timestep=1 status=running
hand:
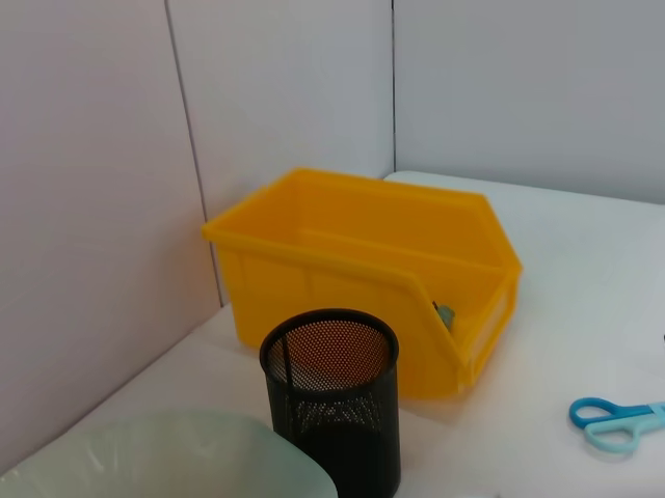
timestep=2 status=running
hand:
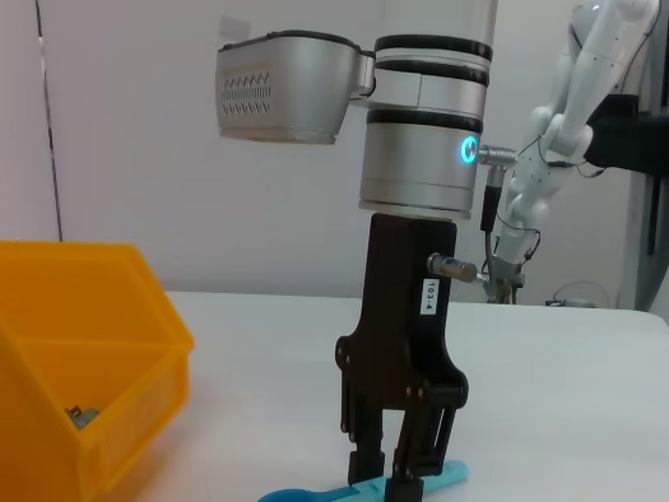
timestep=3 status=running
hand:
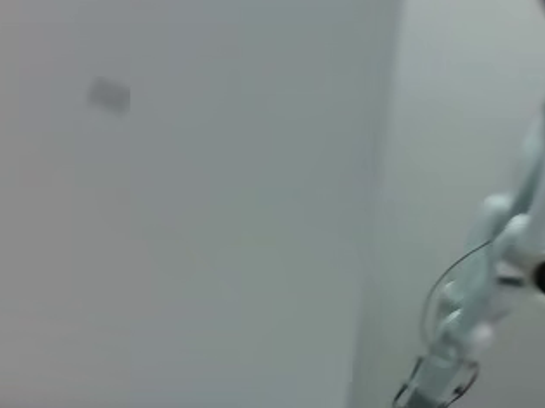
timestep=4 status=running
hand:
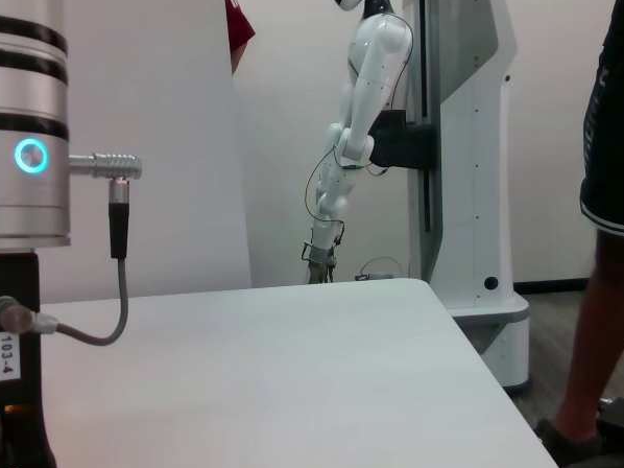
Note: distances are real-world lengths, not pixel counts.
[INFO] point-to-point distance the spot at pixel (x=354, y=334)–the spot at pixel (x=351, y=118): 60 inches.
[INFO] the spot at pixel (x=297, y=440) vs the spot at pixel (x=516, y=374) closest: The spot at pixel (x=297, y=440).
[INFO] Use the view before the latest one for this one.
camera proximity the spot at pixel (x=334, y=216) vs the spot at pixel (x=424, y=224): The spot at pixel (x=334, y=216).
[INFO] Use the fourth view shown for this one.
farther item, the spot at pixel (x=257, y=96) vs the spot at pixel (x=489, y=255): The spot at pixel (x=257, y=96).
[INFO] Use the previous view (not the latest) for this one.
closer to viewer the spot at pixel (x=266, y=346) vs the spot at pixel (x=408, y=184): The spot at pixel (x=266, y=346).
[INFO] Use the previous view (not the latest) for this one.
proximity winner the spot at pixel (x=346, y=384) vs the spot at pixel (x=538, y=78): The spot at pixel (x=346, y=384).
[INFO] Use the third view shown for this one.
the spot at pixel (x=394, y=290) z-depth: 104 inches.
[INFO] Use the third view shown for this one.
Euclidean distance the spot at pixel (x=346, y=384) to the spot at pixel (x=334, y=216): 5 inches.
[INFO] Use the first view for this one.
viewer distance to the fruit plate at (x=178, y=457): 16 inches.
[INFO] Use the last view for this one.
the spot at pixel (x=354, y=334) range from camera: 23 inches.
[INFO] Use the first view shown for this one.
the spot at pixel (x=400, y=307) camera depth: 17 inches.
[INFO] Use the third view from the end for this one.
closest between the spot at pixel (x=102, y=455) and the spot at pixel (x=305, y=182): The spot at pixel (x=102, y=455).
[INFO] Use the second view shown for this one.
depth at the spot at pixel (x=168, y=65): 31 inches.
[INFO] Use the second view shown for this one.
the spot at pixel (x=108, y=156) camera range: 32 inches.
